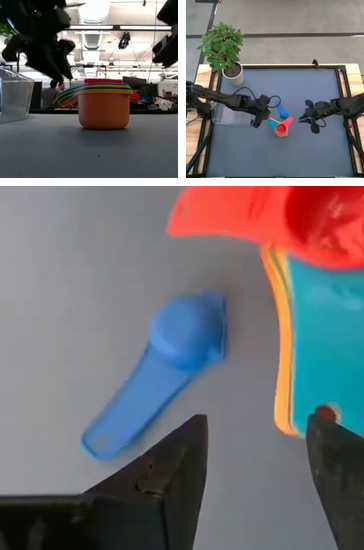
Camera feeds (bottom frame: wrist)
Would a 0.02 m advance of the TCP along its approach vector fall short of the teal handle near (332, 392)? Yes.
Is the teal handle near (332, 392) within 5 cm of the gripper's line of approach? Yes.
